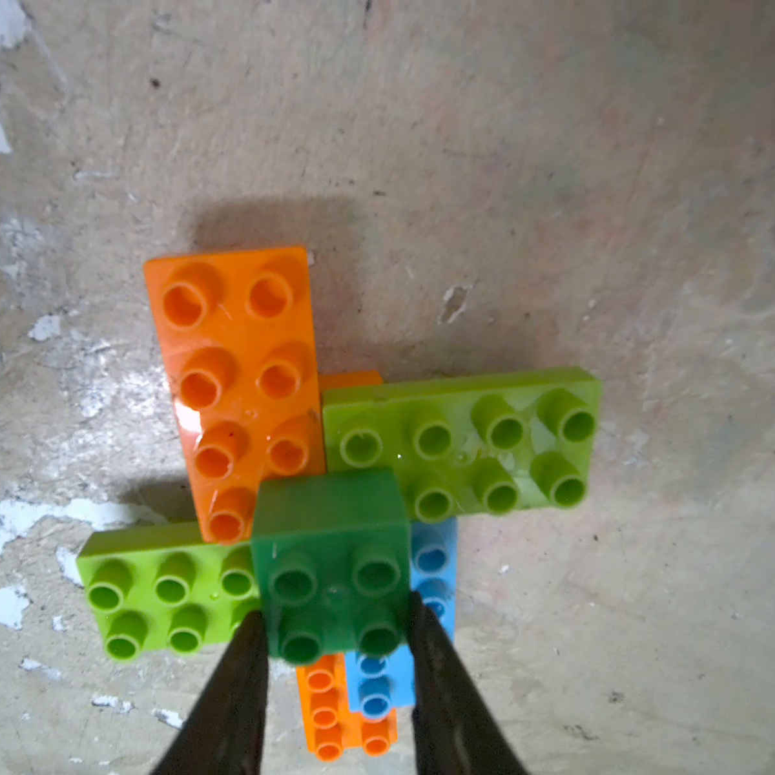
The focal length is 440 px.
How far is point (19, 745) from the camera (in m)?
0.158
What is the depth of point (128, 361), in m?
0.110
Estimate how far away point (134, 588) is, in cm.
11.2
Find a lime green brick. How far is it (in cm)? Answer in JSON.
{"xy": [485, 442], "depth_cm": 9.7}
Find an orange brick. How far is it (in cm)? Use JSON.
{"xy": [231, 302], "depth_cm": 8.7}
